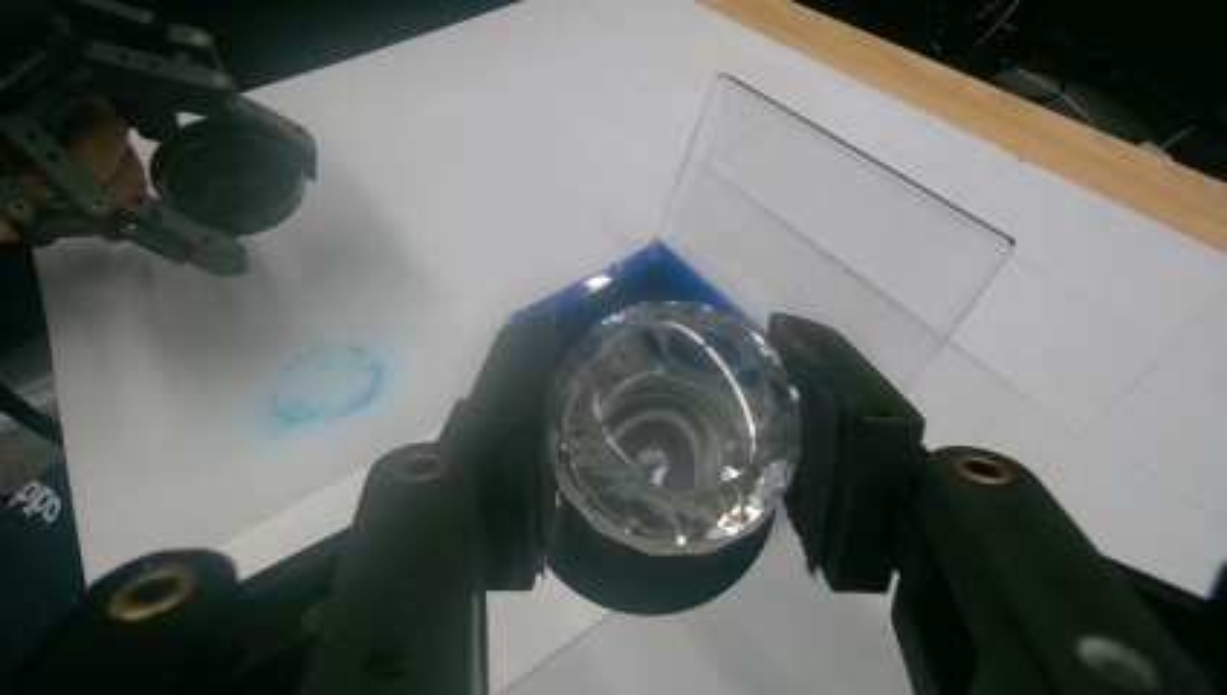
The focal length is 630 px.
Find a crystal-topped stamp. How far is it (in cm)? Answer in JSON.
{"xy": [672, 432], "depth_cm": 8.6}
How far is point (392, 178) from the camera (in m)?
0.381
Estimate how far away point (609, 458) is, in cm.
8.3
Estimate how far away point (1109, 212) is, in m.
0.336
